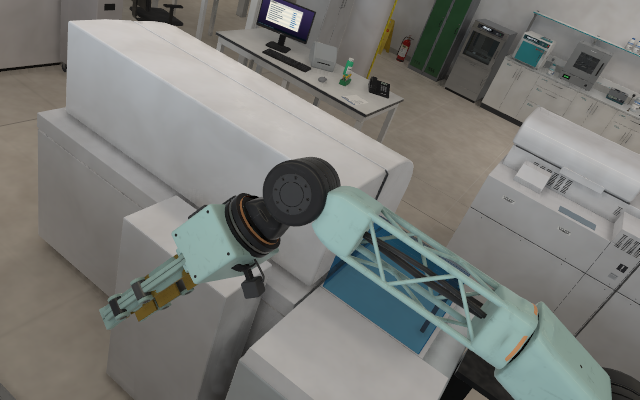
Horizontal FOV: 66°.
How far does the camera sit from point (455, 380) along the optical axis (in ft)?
6.782

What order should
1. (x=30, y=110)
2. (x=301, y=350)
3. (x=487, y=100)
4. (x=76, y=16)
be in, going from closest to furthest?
(x=301, y=350), (x=30, y=110), (x=76, y=16), (x=487, y=100)

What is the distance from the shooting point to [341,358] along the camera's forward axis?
181.2cm

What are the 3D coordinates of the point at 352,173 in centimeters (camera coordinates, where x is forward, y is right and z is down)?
(195.4, 13.0, -10.6)

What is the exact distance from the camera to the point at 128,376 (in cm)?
232.7

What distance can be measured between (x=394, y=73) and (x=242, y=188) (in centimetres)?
672.9

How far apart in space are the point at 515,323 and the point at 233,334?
64.03 inches

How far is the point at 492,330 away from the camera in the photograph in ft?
1.835

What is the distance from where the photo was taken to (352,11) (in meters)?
6.140

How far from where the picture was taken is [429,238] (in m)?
0.631

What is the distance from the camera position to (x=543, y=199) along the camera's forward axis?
130.83 inches

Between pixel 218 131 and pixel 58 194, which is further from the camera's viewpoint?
pixel 58 194

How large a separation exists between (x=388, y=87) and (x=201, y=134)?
2673mm

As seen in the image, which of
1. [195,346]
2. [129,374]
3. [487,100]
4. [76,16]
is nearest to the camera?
[195,346]

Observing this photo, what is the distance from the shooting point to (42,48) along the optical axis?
181.68 inches

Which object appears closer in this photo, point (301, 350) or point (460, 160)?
point (301, 350)

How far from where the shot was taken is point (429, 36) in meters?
8.418

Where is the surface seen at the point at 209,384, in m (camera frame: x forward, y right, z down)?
(2.102, -0.475, 0.792)

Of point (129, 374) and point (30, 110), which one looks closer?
point (129, 374)

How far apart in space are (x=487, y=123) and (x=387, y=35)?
2.591m

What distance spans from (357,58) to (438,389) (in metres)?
5.126

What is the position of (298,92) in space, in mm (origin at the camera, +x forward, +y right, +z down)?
(6259, -275, -1375)

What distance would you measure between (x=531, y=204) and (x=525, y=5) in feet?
19.375
